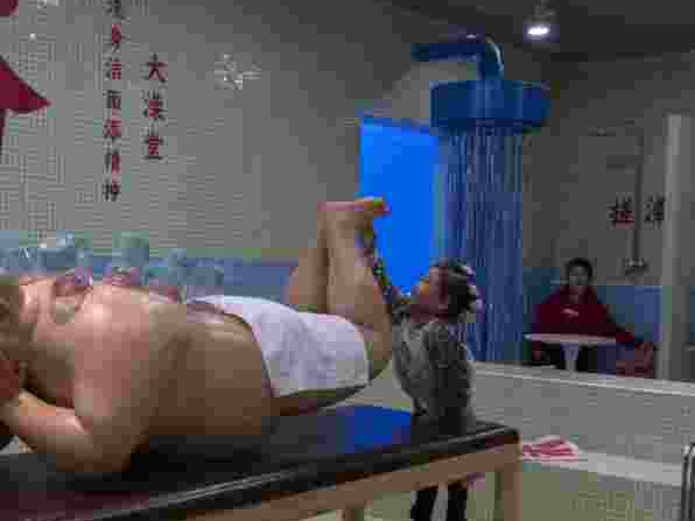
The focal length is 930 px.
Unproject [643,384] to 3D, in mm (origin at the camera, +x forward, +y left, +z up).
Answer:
(3411, -1100, -460)

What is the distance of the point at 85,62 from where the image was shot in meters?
4.56

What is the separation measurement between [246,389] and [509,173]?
127 inches

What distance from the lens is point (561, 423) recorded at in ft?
11.4

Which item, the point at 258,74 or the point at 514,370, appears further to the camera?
the point at 258,74

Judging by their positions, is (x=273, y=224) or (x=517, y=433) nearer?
(x=517, y=433)

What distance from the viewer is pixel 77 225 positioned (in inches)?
180

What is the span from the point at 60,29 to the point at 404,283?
3322 mm

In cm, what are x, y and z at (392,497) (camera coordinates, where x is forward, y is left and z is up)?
(366, -18, -93)

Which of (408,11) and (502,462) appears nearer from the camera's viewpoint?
(502,462)

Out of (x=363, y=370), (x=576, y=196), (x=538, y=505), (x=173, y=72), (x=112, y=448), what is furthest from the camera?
(x=576, y=196)

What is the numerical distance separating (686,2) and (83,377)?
5600 mm

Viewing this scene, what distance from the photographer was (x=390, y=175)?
711 centimetres

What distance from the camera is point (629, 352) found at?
24.6 feet

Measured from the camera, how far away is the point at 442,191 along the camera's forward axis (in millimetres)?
5004

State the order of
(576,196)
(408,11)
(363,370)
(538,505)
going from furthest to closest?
(576,196) > (408,11) > (538,505) > (363,370)

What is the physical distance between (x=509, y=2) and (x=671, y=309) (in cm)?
231

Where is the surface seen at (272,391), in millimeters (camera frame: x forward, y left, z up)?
(1916, 153, -268)

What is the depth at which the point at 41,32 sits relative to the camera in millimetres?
4380

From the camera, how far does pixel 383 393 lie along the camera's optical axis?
3911 mm

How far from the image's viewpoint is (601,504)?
308 centimetres

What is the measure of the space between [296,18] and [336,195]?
3.71 feet

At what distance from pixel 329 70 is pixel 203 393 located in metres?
4.38
